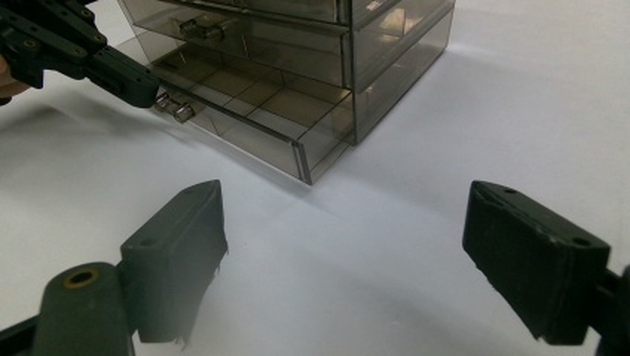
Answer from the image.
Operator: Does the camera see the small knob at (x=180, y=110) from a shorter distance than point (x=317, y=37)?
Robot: no
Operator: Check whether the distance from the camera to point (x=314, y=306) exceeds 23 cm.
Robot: no
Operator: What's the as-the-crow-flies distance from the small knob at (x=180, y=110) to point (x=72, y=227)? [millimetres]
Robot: It comes to 91 mm.
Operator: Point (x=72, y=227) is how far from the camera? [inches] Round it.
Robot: Depth: 7 in.
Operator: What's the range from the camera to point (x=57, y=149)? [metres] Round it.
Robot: Approximately 0.23 m.
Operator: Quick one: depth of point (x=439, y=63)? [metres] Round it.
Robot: It's about 0.23 m away.
